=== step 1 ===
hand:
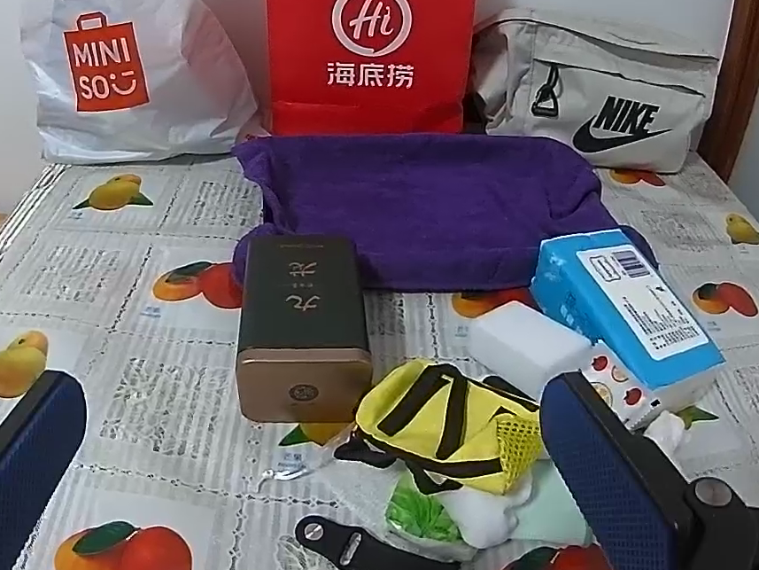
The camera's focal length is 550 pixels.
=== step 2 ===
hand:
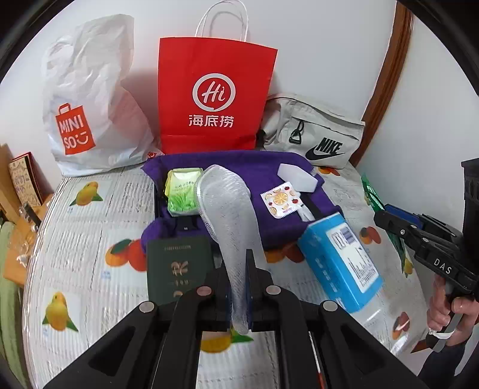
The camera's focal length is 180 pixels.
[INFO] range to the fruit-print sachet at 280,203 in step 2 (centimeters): 34.1
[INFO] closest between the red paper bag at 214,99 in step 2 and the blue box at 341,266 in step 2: blue box
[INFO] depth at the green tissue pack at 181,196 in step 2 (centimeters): 26.6
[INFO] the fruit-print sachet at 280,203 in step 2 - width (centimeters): 6.6
